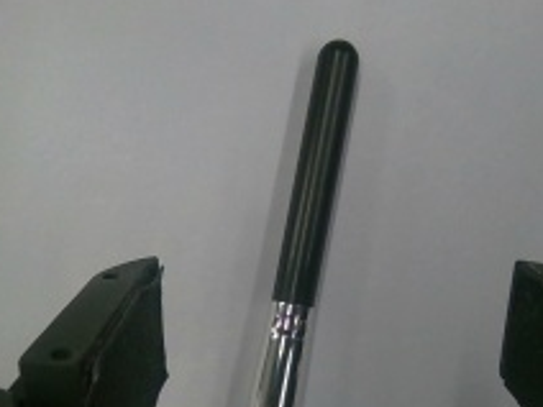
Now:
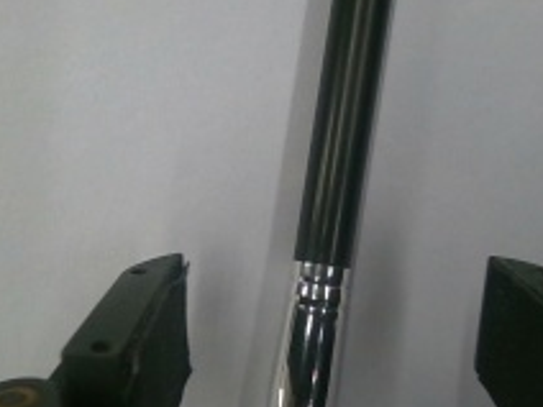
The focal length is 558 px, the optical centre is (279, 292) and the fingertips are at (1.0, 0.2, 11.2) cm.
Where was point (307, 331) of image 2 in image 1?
[279, 354]
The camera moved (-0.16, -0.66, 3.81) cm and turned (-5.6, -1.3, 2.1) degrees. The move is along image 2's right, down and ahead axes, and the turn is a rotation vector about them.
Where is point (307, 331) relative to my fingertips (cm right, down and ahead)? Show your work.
Match in image 1: (279, 354)
Lens distortion: small
With the camera's turn undone = (279, 354) rotated by (5.6, 1.3, -2.1) degrees = (293, 299)
Shift in y = 299 - 331 = -32 px
Pixels from centre = 299 - 292 = 7 px
Depth = (focal length * move down - pixels from centre * move ahead) / shift = (558 * (-0.66) - 7 * 3.81) / (-32) = (-368.28 - 26.67) / (-32) = -394.95 / (-32) = 12.3 cm
Right of the camera = (x - centre x) * depth / focal length = (307 - 279) * 12.3 / 558 = 0.6 cm
Down from the camera = (y - centre y) * depth / focal length = (331 - 292) * 12.3 / 558 = 0.9 cm
From the fingertips = (right, down, depth) - fingertips = (0.6, 0.9, 12.3) - (1.0, 0.2, 11.2) = (-0.4, 0.7, 1.1) cm
Is that point where the fingertips would close? maybe
